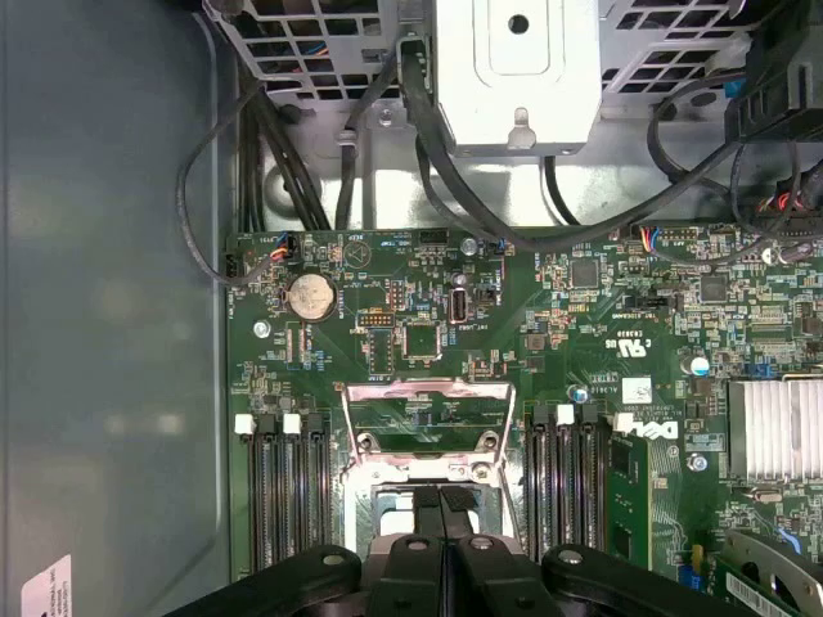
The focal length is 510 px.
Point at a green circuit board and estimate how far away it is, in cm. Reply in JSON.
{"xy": [596, 328], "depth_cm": 22.9}
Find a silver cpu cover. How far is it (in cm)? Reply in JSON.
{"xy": [776, 420], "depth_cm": 21.7}
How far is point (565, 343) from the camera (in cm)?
22.9
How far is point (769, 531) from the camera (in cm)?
22.5
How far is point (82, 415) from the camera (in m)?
0.136
